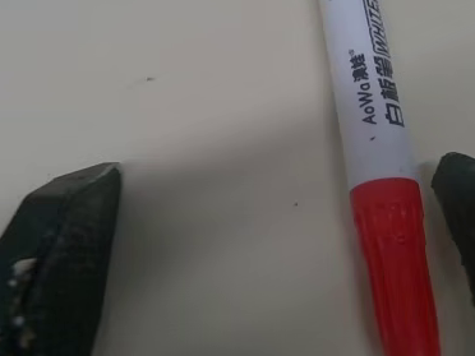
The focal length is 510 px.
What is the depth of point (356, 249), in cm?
10.4
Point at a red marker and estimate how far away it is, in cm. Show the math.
Location: (384, 189)
Opposite edges: (338, 120), (400, 107)
Apparent size = sqrt((400 - 338)^2 + (120 - 107)^2) = 63 px
Real size ≈ 1.3 cm
Depth = focal length * real size / apparent size = 510 * 1.3 / 63 = 10.5 cm
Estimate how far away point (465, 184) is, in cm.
9.0
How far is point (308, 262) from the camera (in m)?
0.102
